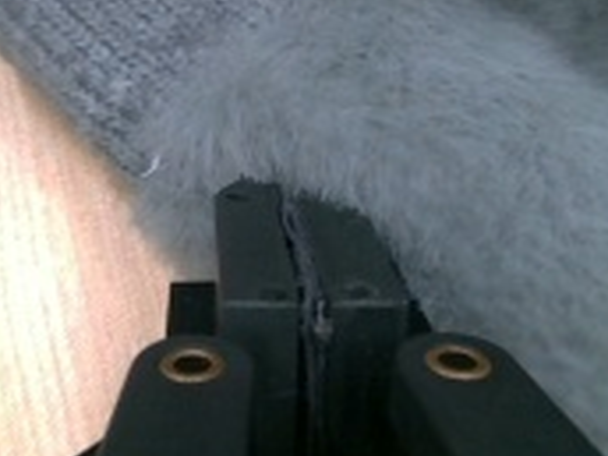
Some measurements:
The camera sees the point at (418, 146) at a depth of 10.3 cm.
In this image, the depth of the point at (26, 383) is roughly 12.1 cm.
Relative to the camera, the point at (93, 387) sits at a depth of 12.1 cm.
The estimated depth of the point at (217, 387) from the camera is 6.7 cm.
